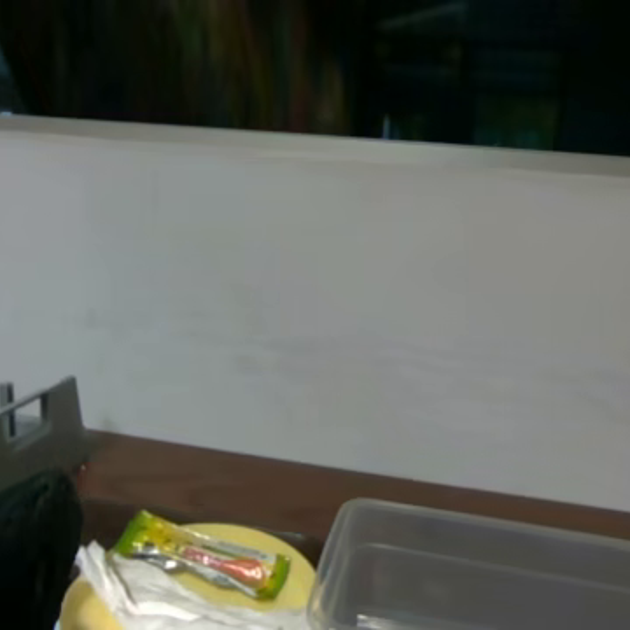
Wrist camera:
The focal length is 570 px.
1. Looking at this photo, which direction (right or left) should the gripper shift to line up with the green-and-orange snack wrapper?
left
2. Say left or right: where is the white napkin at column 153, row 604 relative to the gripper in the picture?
left
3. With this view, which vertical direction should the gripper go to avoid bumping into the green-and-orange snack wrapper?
up
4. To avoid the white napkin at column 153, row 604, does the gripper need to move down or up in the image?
up
